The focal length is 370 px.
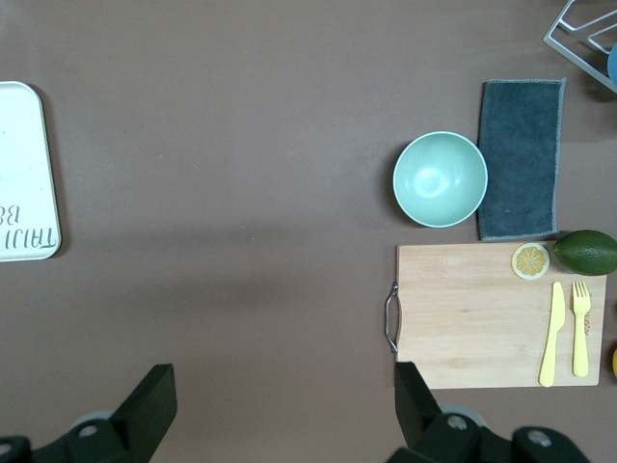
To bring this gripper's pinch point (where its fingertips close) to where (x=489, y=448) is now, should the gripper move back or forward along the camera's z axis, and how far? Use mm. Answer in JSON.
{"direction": "back", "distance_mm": 65}

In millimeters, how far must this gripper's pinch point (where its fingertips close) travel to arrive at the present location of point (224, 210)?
441

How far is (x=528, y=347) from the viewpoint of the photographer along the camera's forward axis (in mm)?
594

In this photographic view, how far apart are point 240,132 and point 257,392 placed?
41.7 centimetres

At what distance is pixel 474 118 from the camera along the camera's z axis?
0.56 metres

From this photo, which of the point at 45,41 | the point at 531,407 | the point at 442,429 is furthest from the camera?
the point at 531,407

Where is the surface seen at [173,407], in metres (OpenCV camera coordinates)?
(-0.054, 0.068, 0.145)

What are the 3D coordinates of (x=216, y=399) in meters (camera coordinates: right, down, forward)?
(-0.156, 0.276, 0.614)

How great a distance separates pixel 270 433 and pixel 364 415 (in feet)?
0.53

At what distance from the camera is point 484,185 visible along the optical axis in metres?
0.52

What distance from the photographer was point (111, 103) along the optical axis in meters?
0.56

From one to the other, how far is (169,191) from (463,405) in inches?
23.02

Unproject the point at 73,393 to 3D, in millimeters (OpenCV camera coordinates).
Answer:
(-393, 265, 612)

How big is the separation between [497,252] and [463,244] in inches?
2.22

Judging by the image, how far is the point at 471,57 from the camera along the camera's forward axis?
0.55 m

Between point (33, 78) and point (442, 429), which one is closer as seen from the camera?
point (442, 429)

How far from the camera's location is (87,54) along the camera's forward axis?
54.8cm

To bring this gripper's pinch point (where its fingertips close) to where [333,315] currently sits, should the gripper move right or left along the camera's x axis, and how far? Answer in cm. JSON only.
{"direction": "right", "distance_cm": 4.6}

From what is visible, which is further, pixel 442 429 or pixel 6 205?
pixel 6 205

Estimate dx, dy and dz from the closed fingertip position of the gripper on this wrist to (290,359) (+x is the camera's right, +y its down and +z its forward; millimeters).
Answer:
(-22, 146, 442)

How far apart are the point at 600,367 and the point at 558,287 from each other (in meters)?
0.16

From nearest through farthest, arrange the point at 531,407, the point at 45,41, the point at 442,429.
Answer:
the point at 442,429
the point at 45,41
the point at 531,407

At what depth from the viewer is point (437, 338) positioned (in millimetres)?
591

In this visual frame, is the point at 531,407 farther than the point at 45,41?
Yes

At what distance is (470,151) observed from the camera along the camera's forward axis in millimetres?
529

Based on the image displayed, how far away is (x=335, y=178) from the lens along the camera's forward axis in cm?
57.2

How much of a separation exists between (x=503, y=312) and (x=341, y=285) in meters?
0.26
